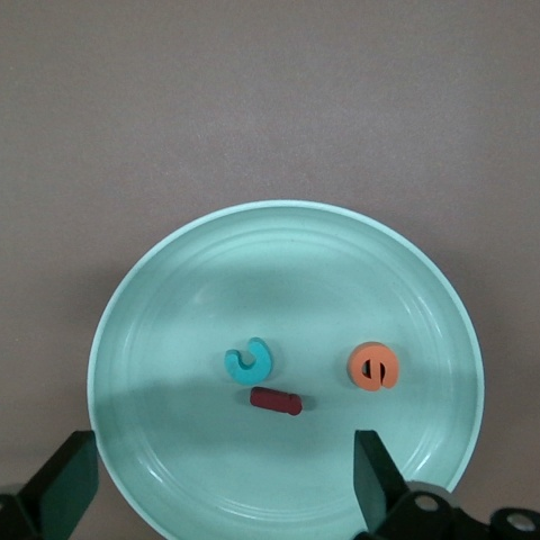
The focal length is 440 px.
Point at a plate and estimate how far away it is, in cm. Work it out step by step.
Pixel: (312, 278)
Edge pixels: (89, 370), (482, 370)
Size in pixels = 482 - 89 = 393 px
Actual size: about 19.4 cm
Distance = focal length * actual size / size in pixels = 440 * 19.4 / 393 = 21.7 cm
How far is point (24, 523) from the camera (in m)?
0.10
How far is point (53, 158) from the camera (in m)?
0.23
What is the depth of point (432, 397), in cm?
23.1
